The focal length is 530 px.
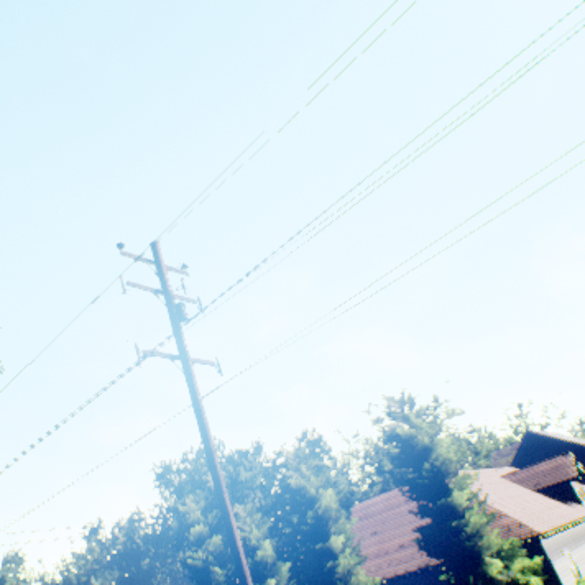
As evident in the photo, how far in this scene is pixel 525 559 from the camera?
2124cm

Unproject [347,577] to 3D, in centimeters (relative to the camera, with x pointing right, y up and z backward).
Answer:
(246, -1382, -2467)

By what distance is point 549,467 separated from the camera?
112ft

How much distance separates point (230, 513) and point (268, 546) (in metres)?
20.3

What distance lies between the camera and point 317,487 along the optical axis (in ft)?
87.0

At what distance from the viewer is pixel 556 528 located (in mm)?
24751

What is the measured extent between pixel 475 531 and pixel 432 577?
4.94 m

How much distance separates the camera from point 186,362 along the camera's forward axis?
35.0 ft

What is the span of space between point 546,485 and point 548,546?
1088 cm

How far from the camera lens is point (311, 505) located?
26087 millimetres

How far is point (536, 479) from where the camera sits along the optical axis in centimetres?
3410

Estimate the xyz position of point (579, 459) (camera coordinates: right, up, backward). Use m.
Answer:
(25.00, -15.42, -50.15)

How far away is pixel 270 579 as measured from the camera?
26.3 meters

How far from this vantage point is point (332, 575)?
2484 cm

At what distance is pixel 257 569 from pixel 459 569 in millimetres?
10491

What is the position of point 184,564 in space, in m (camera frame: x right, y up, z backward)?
(-6.43, -16.13, -28.90)
